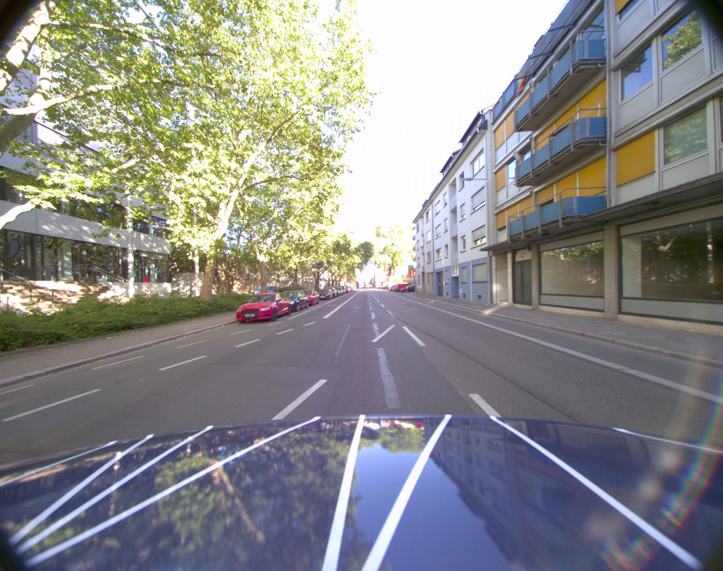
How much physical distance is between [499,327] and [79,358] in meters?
13.1

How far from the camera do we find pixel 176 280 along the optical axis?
3697cm

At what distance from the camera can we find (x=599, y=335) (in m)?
7.61

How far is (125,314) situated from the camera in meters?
10.00

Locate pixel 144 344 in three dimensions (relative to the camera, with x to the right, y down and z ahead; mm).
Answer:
(-6996, 1786, 8116)

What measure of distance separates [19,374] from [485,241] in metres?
24.1

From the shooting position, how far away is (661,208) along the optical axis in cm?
711

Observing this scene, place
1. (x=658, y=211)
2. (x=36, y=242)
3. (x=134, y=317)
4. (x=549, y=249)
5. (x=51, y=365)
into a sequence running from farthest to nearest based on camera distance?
(x=36, y=242)
(x=549, y=249)
(x=134, y=317)
(x=658, y=211)
(x=51, y=365)

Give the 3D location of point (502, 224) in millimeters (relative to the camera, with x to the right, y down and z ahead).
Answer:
(8891, -4098, 16202)

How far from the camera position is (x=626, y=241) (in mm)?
8757

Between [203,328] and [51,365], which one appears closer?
[51,365]

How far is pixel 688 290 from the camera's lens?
41.6ft

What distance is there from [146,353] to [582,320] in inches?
600

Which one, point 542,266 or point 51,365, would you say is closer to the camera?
point 51,365

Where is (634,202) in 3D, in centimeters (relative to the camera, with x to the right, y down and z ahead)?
(885, -281, 828)

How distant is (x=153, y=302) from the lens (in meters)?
12.0

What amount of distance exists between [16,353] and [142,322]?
12.5ft

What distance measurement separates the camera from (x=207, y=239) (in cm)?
1319

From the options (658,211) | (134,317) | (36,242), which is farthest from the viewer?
(36,242)

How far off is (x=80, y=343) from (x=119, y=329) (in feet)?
4.03

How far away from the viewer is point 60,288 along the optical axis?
14184 millimetres

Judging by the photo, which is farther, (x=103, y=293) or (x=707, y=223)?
(x=103, y=293)

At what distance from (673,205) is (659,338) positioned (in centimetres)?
360
